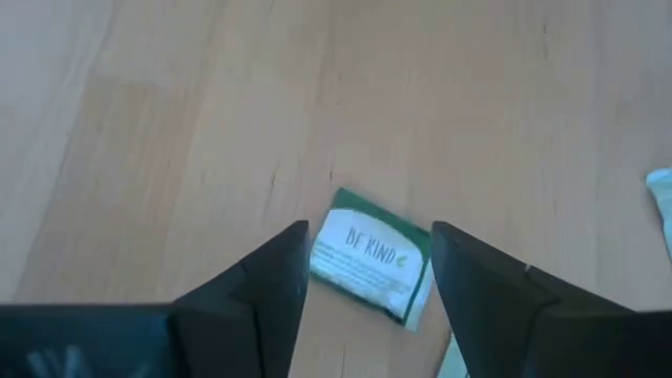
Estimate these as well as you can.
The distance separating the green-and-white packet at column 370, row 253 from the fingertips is 0.032m.
